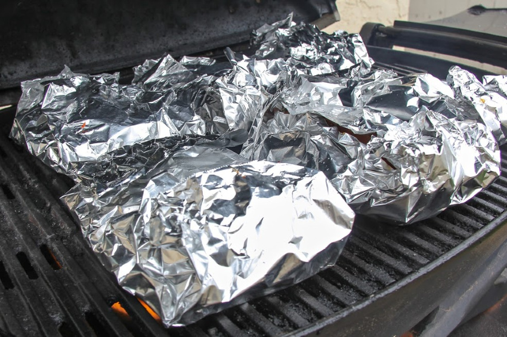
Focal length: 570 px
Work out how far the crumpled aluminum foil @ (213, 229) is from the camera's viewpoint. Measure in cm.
about 46.7 cm
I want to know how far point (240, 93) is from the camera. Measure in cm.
about 66.2 cm
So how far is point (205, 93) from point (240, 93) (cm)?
about 4.3 cm
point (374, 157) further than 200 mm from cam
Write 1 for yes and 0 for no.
1
